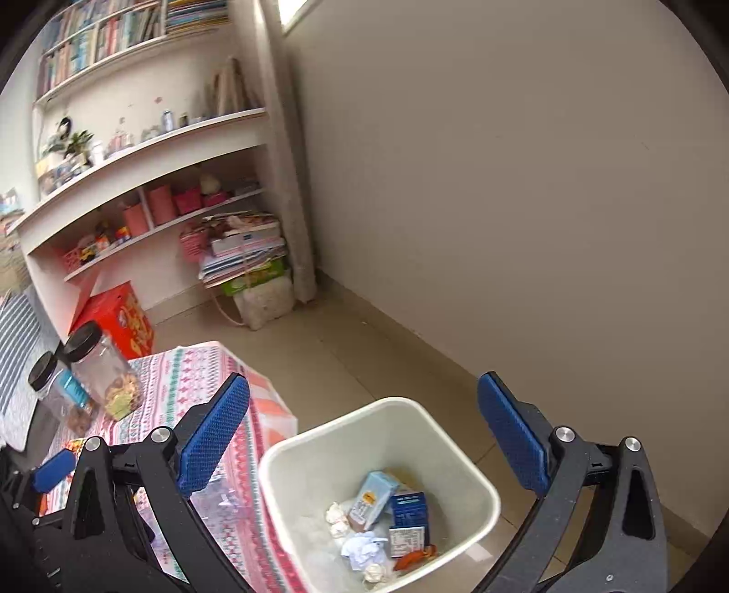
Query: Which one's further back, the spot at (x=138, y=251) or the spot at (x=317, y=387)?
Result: spot at (x=138, y=251)
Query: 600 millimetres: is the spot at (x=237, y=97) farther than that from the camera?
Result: yes
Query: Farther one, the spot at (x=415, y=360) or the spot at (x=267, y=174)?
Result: spot at (x=267, y=174)
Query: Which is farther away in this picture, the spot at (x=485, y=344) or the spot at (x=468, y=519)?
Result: spot at (x=485, y=344)
